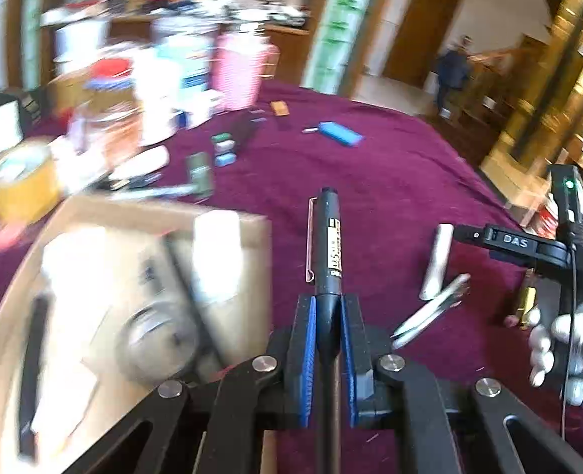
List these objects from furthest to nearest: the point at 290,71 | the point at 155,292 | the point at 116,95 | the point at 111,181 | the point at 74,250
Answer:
the point at 290,71 > the point at 111,181 > the point at 116,95 > the point at 155,292 > the point at 74,250

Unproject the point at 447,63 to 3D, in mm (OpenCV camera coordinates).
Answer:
(1562, -1786, 2508)

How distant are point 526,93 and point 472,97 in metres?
1.40

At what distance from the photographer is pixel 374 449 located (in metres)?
0.19

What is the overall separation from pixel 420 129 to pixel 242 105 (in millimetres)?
460

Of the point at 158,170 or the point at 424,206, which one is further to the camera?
the point at 424,206

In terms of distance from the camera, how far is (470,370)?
9.72 inches

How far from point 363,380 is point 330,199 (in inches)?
3.76

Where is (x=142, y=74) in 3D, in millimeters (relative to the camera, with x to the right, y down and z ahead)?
(-202, -206, 329)

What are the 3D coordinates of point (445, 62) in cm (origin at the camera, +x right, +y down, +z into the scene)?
(155.2, -180.3, 251.9)

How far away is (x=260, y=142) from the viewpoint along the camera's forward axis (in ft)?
1.54

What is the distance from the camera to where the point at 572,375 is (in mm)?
164

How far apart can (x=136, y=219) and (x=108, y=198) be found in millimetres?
35

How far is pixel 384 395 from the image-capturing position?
0.07 meters

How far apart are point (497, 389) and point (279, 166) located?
401 millimetres

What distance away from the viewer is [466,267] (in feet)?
1.18

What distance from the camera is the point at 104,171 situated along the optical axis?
12.37 inches

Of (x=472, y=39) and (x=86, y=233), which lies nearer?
(x=86, y=233)

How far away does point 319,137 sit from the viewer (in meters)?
0.53

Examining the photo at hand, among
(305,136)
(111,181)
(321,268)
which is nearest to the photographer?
(321,268)

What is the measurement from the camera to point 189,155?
0.39 meters

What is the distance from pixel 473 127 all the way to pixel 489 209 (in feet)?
9.56

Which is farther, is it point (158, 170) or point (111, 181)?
point (158, 170)
